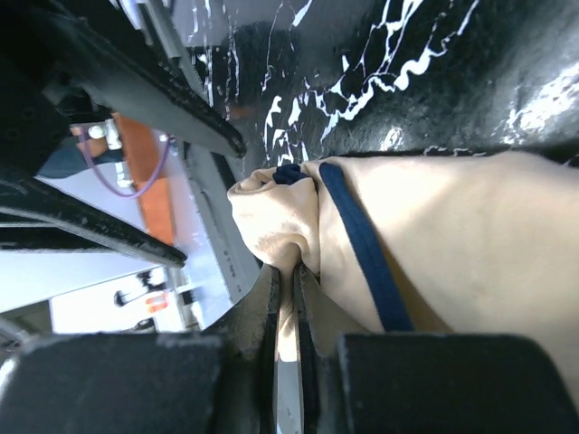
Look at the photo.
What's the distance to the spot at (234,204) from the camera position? 5.1 inches.
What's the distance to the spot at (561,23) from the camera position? 2.3 inches.
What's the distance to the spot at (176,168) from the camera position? 19.9 inches.
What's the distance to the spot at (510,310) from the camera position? 2.6 inches.
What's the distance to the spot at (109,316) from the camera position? 115.4 inches.
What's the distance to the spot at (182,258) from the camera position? 4.9 inches.
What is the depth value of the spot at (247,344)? 2.5 inches.
